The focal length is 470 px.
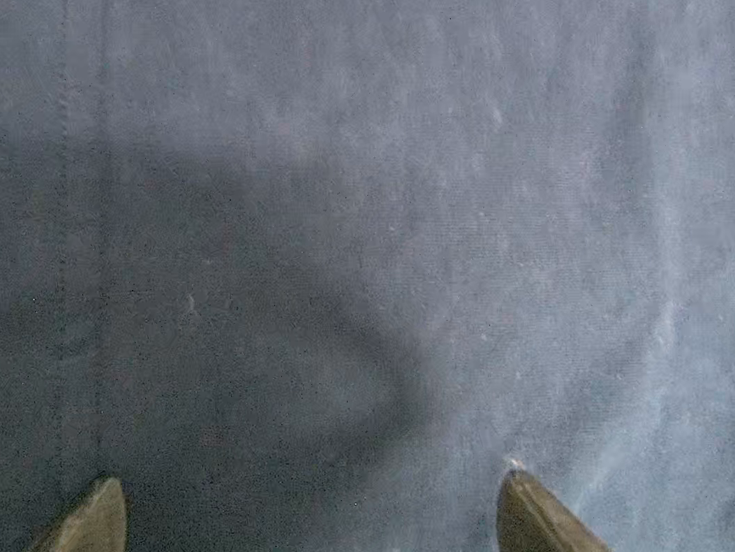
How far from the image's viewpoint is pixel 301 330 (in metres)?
0.10

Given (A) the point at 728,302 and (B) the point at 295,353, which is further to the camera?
(A) the point at 728,302

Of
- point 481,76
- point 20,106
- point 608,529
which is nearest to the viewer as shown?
point 20,106

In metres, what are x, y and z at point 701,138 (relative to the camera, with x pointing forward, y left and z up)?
(0.153, -0.099, 0.039)

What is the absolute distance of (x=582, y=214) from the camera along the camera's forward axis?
13.6 cm

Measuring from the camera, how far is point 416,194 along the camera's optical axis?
0.12m

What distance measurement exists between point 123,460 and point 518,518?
0.249 ft

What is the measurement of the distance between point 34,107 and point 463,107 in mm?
96

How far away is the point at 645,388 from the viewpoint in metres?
0.15

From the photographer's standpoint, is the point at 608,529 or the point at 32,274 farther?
the point at 608,529

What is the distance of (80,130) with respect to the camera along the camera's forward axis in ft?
0.28

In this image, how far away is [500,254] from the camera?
126 millimetres

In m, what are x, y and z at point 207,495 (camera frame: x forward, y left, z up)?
(0.099, 0.035, -0.043)

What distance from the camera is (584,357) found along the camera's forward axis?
0.14 m

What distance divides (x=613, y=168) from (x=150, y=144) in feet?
0.40

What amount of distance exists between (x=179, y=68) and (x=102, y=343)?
0.06 meters

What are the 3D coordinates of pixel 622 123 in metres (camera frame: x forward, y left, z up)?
(0.140, -0.071, 0.041)

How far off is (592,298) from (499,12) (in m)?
0.08

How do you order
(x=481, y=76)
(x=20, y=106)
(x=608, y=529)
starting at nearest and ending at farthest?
(x=20, y=106), (x=481, y=76), (x=608, y=529)

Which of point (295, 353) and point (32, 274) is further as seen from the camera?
point (295, 353)

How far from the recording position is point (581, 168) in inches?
5.32

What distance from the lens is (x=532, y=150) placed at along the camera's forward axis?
0.13 meters

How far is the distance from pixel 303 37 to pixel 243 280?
0.173 ft
